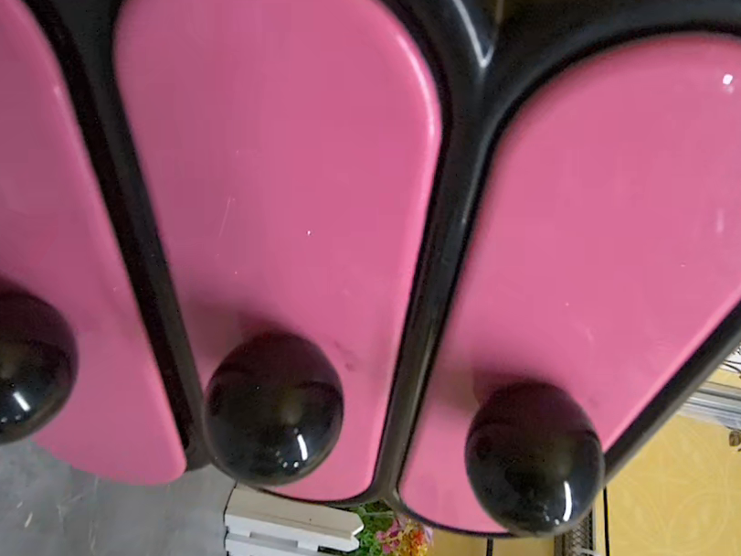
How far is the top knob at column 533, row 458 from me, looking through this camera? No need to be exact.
13 cm.
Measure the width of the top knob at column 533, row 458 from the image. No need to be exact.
3 cm.
